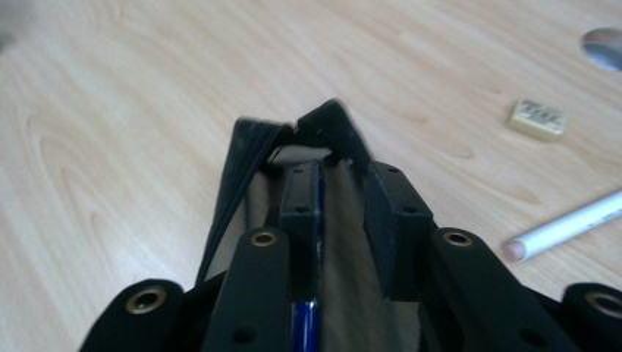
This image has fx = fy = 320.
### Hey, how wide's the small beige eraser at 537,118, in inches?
0.9 in

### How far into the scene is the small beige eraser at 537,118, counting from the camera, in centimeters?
22.5 cm

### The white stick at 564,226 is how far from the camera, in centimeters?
19.2 cm

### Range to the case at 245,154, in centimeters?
16.1 cm

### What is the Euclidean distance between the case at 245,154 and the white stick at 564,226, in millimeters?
194 mm

